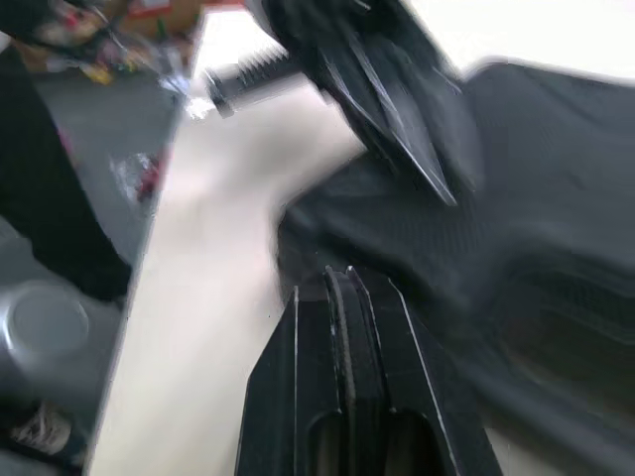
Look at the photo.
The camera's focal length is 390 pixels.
(1) More than 0.22 metres between the camera and point (408, 287)?
Solution: No
(2) Range to point (73, 346)? No need to be exact.
Solution: Approx. 0.33 metres
(3) Find which of point (387, 174) and point (386, 249) lies farther from the camera.
Solution: Point (387, 174)
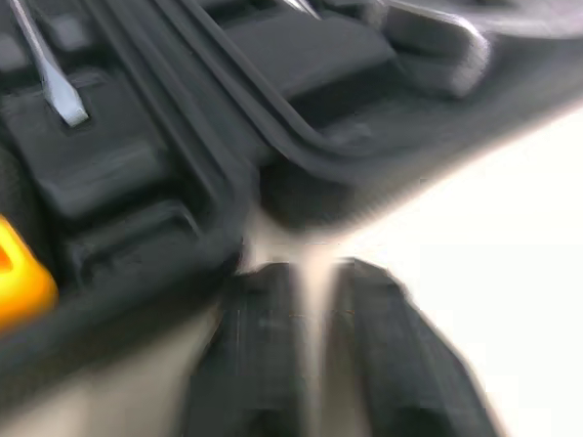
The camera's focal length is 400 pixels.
(4) More than 0.3 metres between the camera and point (423, 217)?
Solution: No
(5) Range to point (285, 182)? No need to be exact.
Solution: Approx. 0.09 metres
(6) Find which of point (17, 53) and point (6, 206) lies farther from the camera.
Solution: Point (17, 53)
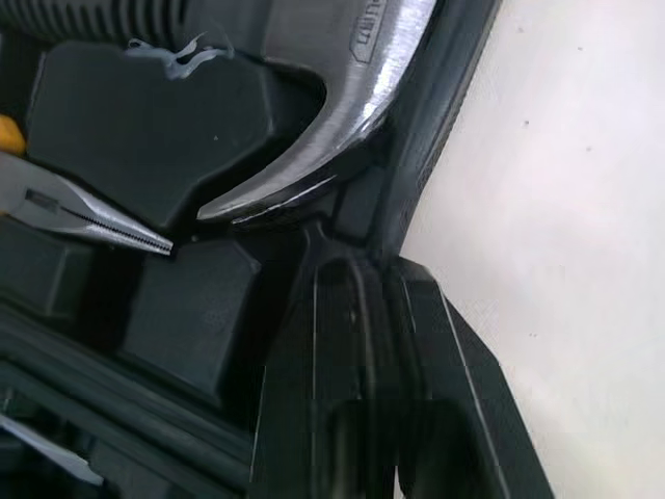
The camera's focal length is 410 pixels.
(7) More than 0.06 metres between the camera and point (70, 264)?
Solution: Yes
(8) Range to point (363, 311)? No need to be exact.
Solution: Approx. 0.07 metres
(9) Find which of point (235, 117) and point (61, 80) lies farther from the camera.
Solution: Point (61, 80)
